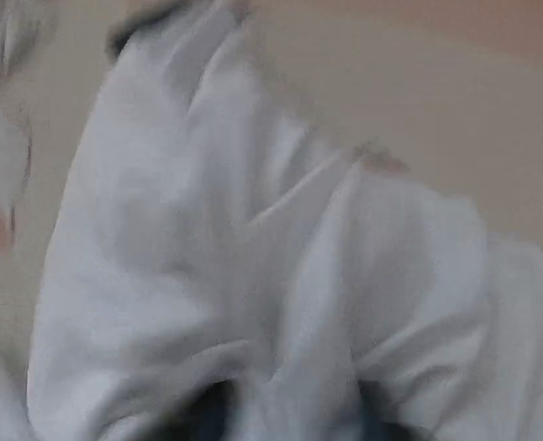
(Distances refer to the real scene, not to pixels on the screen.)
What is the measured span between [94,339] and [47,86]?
136mm

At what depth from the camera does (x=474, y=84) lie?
0.738ft

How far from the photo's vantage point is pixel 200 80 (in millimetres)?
180

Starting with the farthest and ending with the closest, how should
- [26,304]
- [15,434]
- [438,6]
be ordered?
[438,6] → [26,304] → [15,434]

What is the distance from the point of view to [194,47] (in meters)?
0.191

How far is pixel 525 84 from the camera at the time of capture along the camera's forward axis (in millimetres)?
242

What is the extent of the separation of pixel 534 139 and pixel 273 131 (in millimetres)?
169

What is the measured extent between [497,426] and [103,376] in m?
0.141

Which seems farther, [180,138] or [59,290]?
[180,138]

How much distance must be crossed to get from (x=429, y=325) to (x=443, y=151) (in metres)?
0.098

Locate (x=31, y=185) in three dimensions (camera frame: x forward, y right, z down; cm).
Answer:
(14.9, -10.0, -1.9)

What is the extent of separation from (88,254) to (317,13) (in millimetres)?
193

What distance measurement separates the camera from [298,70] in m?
0.199

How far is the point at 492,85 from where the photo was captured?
230 mm

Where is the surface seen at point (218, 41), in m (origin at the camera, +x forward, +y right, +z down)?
(0.199, -0.028, -0.095)

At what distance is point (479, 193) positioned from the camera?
0.598 ft

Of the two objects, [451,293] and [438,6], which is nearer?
[451,293]

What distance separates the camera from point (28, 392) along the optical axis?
0.352 ft

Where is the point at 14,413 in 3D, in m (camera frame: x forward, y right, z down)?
(0.103, -0.087, 0.059)

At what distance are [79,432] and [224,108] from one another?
0.440 ft

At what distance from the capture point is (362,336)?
0.416ft

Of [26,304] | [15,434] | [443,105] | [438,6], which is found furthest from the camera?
[438,6]

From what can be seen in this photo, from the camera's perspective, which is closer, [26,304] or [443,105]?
[26,304]
